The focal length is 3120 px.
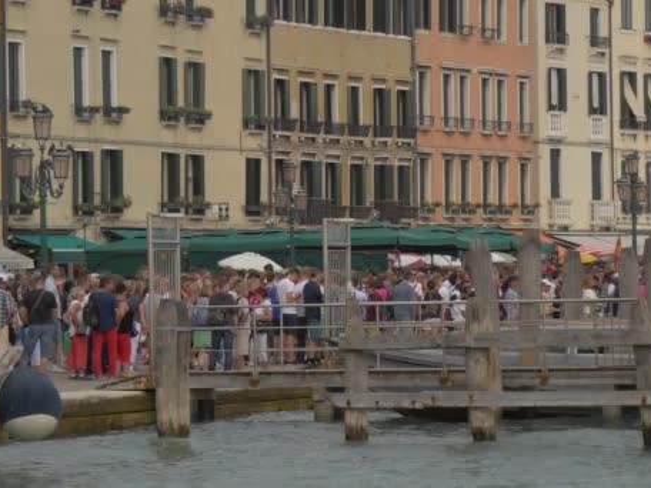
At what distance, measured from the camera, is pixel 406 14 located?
247 feet

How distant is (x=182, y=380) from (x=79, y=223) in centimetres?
2841

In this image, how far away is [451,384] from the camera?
3393 cm

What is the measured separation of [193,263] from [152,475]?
25.0 m

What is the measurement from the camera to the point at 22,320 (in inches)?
1537

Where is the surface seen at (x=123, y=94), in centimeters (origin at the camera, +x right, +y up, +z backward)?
(-413, 305, -6397)

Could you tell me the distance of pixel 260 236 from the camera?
2178 inches

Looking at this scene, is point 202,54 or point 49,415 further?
point 202,54

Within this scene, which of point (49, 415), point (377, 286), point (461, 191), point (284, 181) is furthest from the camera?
point (461, 191)

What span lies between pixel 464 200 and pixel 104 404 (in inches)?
1727

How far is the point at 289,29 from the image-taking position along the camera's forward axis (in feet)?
230

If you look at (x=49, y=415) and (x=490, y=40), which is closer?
(x=49, y=415)

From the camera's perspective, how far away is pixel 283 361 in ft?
117

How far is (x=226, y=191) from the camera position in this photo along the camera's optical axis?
68.0m

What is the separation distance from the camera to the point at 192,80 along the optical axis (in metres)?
66.9

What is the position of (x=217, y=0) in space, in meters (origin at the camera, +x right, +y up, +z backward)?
(-2.32, 5.23, -67.15)

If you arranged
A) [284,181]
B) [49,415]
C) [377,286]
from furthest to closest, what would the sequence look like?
[284,181]
[377,286]
[49,415]

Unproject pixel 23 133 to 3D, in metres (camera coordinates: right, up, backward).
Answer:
(-5.83, 2.14, -60.43)

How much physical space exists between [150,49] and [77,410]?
31204 mm

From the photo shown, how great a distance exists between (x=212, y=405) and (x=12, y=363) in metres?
6.86

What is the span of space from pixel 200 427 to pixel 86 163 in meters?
27.1

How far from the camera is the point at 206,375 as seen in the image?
3461 cm

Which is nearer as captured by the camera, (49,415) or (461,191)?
(49,415)
